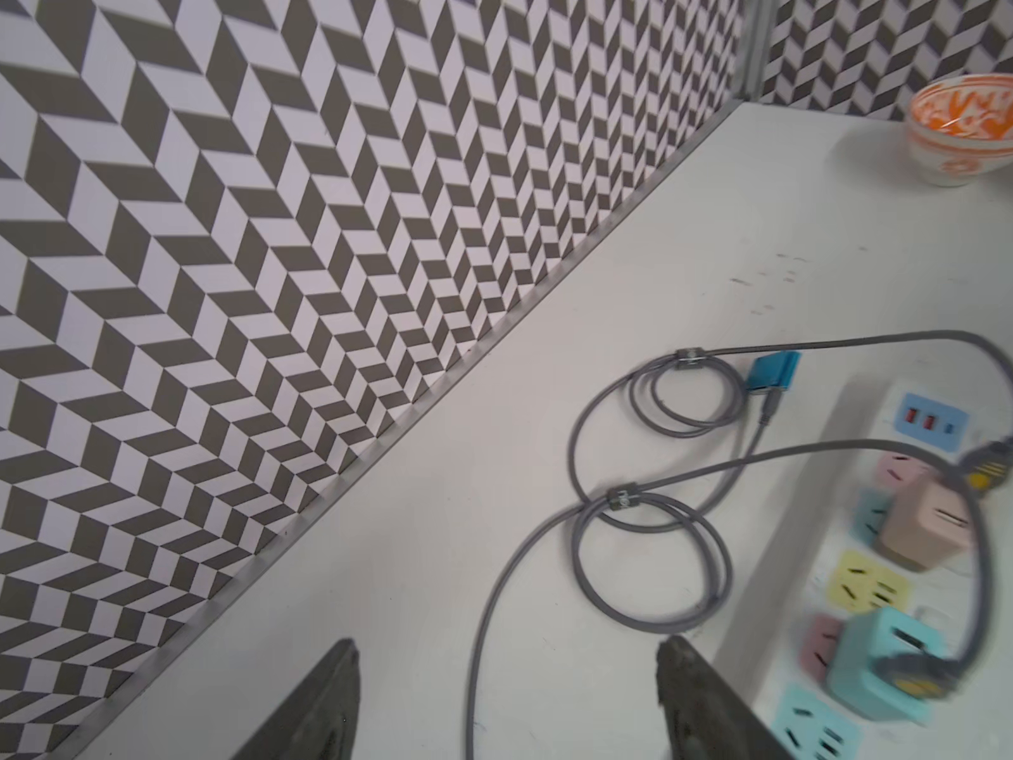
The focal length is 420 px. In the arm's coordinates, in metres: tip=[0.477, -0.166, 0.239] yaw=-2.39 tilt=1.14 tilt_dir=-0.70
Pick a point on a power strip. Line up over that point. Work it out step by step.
Power strip: pixel (820, 579)
Going straight down, the gripper lands at: (585, 721)
Offset right in the image ≈ 0.151 m
Offset up in the image ≈ 0.062 m
Image right, in the arm's axes = (cos(yaw), sin(yaw)) = (cos(-2.39), sin(-2.39)) = (-0.731, -0.683)
Image up, in the arm's axes = (-sin(yaw), cos(yaw)) = (0.683, -0.731)
Move = offset right · image right + offset up · image up = 0.151 · (-0.731, -0.683) + 0.062 · (0.683, -0.731) = (-0.068, -0.148) m
New position = tip + move = (0.477, -0.166) + (-0.068, -0.148) = (0.409, -0.314) m
Distance to move = √((-0.068)² + (-0.148)²) = 0.163 m
Already lined up (within 0.02 m)? 0.163 ≥ 0.02, so no
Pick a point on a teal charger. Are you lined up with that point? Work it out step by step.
Teal charger: pixel (879, 634)
Going straight down, the gripper lands at: (585, 721)
Offset right in the image ≈ 0.146 m
Offset up in the image ≈ 0.025 m
Image right, in the arm's axes = (cos(yaw), sin(yaw)) = (cos(-2.39), sin(-2.39)) = (-0.731, -0.683)
Image up, in the arm's axes = (-sin(yaw), cos(yaw)) = (0.683, -0.731)
Move = offset right · image right + offset up · image up = 0.146 · (-0.731, -0.683) + 0.025 · (0.683, -0.731) = (-0.090, -0.118) m
New position = tip + move = (0.477, -0.166) + (-0.090, -0.118) = (0.387, -0.284) m
Distance to move = √((-0.090)² + (-0.118)²) = 0.148 m
Lined up (within 0.02 m)? 0.148 ≥ 0.02, so no
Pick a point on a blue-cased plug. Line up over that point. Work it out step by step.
Blue-cased plug: pixel (774, 368)
Going straight down, the gripper lands at: (585, 721)
Offset right in the image ≈ 0.182 m
Offset up in the image ≈ 0.214 m
Image right, in the arm's axes = (cos(yaw), sin(yaw)) = (cos(-2.39), sin(-2.39)) = (-0.731, -0.683)
Image up, in the arm's axes = (-sin(yaw), cos(yaw)) = (0.683, -0.731)
Move = offset right · image right + offset up · image up = 0.182 · (-0.731, -0.683) + 0.214 · (0.683, -0.731) = (0.013, -0.281) m
New position = tip + move = (0.477, -0.166) + (0.013, -0.281) = (0.490, -0.447) m
Distance to move = √(0.013² + (-0.281)²) = 0.281 m
Already lined up (within 0.02 m)? 0.281 ≥ 0.02, so no
